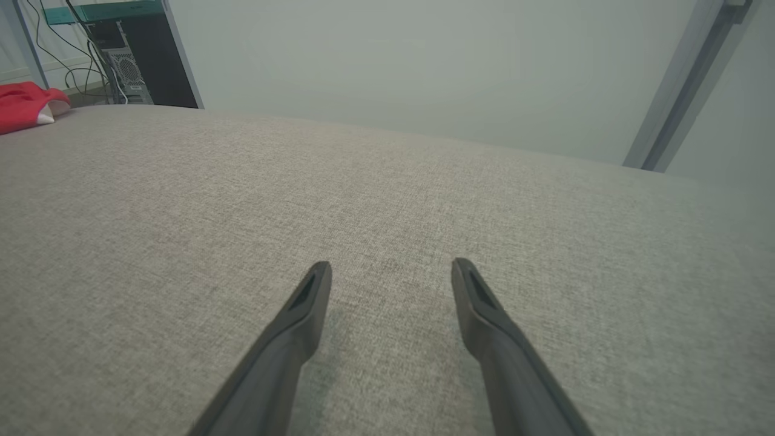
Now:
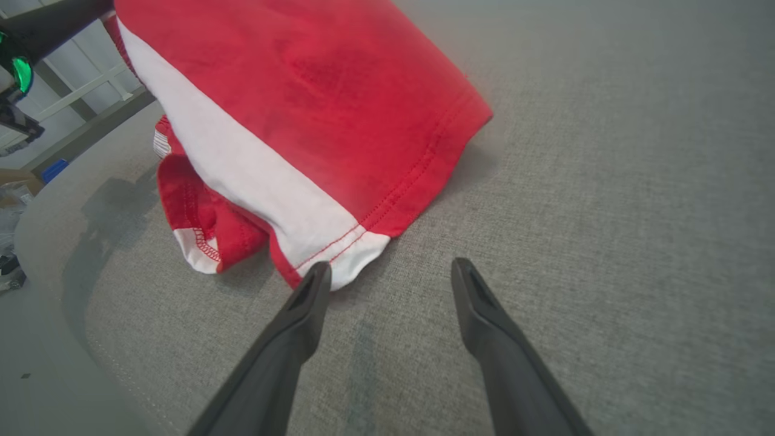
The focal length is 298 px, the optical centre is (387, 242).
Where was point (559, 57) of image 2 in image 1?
[379, 214]
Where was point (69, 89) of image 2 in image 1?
out of view
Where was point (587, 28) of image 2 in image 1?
[427, 176]
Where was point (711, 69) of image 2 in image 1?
[533, 273]
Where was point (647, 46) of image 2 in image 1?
[475, 219]
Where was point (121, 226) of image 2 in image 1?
out of view
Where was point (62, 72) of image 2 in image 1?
out of view
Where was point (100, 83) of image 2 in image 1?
out of view
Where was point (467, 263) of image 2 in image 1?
on the gripper
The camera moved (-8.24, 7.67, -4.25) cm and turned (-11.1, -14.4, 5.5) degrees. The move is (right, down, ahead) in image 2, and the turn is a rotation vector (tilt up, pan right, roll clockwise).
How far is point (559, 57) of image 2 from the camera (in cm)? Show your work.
In image 1: (379, 214)
Lens distortion: small
With the camera's turn undone = (379, 214) rotated by (11.1, 14.4, -5.5) degrees = (451, 149)
Parallax in x = 451 − 559 = -108 px
Pixels from centre = 451 − 387 = 64 px
Depth = (focal length × move right − pixels from centre × move ahead) / parallax = (298 × (-8.24) − 64 × (-4.25)) / (-108) = (-2455.52 − (-272)) / (-108) = -2183.52 / (-108) = 20.2 cm
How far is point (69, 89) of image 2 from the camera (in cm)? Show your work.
In image 1: out of view, so can't triangulate
Depth by eye ≈ 139.2 cm
